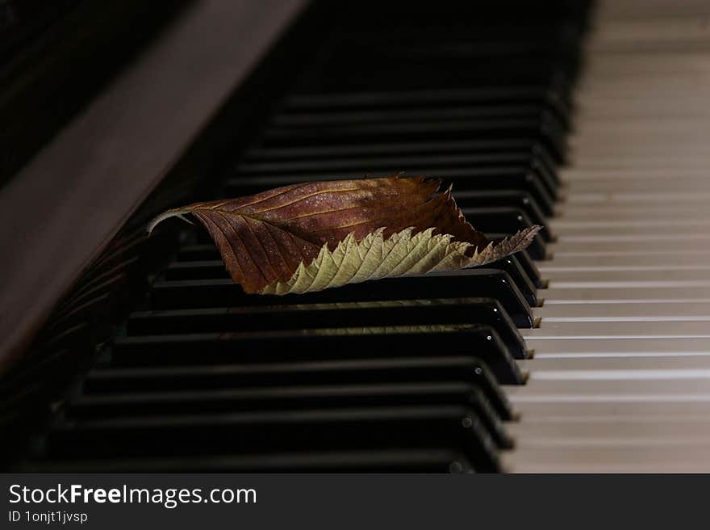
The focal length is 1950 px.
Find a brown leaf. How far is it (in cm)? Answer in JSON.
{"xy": [332, 220], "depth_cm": 45.4}
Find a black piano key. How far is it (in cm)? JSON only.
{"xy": [268, 464], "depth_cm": 38.1}
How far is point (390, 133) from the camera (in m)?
0.577
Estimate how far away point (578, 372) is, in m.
0.418
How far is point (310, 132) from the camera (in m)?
0.577
